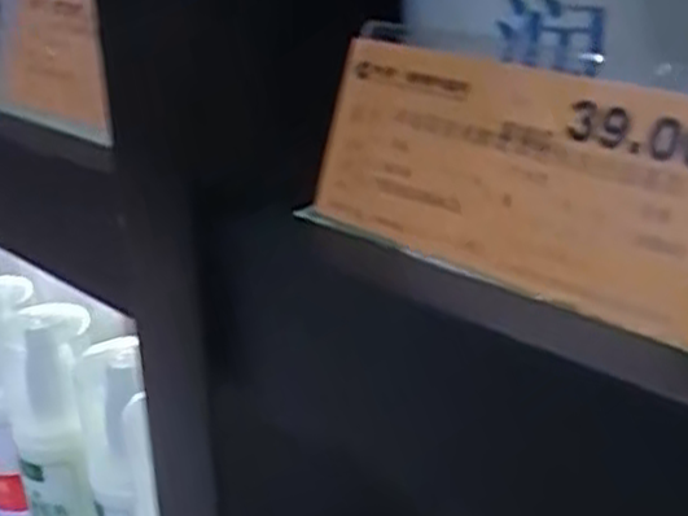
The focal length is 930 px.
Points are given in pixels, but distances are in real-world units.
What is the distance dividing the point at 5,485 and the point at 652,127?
40.8 cm

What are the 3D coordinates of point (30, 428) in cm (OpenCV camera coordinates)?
(-14.7, 8.0, 43.7)

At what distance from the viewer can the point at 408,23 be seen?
0.201 meters

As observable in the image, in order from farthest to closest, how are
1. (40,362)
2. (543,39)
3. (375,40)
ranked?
1. (40,362)
2. (375,40)
3. (543,39)

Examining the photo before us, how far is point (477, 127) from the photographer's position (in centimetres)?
17.7

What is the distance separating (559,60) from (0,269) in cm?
38.4

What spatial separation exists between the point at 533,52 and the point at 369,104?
0.036 meters

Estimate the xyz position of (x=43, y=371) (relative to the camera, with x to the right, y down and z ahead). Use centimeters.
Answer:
(-13.5, 5.1, 41.9)

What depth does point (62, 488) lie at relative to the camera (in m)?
0.428

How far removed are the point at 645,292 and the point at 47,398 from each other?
0.332 metres

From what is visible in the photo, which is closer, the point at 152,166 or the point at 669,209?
the point at 669,209

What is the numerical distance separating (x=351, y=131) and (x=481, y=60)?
0.033 metres

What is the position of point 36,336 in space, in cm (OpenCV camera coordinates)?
(-13.8, 3.5, 41.8)

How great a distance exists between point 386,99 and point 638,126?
5.7cm

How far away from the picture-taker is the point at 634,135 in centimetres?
15.3

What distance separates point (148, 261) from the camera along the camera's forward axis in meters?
0.242

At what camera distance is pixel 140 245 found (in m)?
0.236

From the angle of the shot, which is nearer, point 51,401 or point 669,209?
point 669,209

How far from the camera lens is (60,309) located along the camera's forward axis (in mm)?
427

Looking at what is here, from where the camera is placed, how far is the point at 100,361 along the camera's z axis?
39.2 centimetres

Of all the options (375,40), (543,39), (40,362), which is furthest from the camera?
(40,362)

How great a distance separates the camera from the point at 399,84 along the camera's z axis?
190mm
